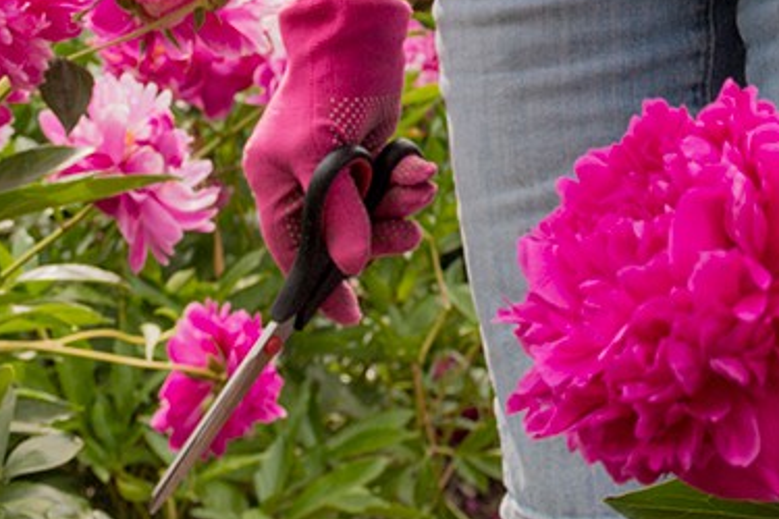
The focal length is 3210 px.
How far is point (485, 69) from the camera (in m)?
1.401
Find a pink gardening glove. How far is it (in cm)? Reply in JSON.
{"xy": [327, 121], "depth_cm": 146.4}
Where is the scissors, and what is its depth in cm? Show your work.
Pixel: (287, 302)
Endpoints: (154, 513), (395, 140)
Size in pixels = √((395 − 154)² + (513 − 140)²) = 444 px
Physical size ≈ 19.6 cm
Depth = focal length × physical size ÷ size in pixels = 3210 × 19.6 ÷ 444 = 141.7 cm
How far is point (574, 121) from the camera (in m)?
1.385
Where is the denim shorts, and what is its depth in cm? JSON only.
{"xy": [680, 36], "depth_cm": 140.8}
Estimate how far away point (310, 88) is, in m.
1.475
